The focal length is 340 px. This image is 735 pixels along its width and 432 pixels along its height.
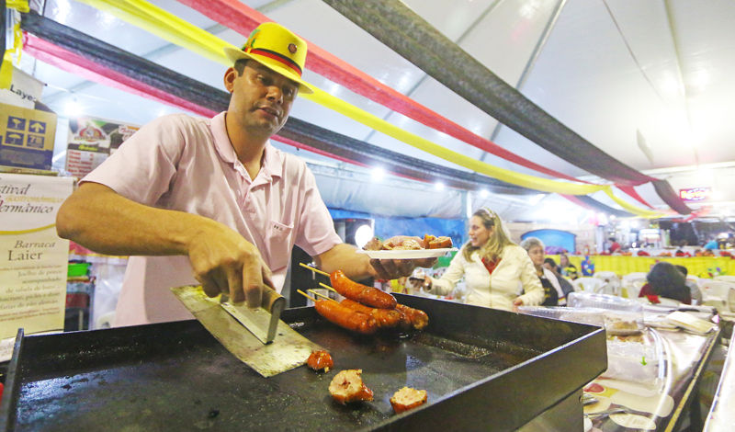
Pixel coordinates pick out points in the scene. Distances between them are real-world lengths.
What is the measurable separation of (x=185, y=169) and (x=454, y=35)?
17.8 ft

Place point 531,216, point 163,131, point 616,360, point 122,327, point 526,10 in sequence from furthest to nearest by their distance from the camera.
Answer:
point 531,216, point 526,10, point 616,360, point 163,131, point 122,327

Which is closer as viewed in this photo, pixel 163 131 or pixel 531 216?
pixel 163 131

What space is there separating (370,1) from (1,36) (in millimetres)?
2525

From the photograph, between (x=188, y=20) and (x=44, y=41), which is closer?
(x=44, y=41)

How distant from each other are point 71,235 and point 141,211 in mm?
303

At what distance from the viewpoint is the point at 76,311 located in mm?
4125

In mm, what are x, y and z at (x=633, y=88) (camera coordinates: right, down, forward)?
(5358, -2563, 6801)

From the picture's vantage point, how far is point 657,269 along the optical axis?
6.02 meters

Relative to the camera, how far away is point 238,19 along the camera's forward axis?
2.94m

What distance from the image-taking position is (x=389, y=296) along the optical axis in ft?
6.52

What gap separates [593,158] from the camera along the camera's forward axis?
6.18m

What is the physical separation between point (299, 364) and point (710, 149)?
1253cm

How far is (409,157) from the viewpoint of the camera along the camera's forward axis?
625cm

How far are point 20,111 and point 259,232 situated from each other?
2162 millimetres

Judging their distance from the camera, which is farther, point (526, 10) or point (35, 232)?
point (526, 10)

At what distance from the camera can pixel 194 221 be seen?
1.14 m

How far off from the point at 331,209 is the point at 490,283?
690cm

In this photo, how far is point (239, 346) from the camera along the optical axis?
1271mm

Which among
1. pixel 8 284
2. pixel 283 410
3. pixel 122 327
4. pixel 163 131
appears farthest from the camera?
pixel 8 284

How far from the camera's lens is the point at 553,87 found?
714cm

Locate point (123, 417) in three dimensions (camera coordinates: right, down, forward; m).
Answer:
(-0.67, 0.55, 0.92)

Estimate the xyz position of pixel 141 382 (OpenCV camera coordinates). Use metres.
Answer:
(-0.75, 0.55, 1.12)
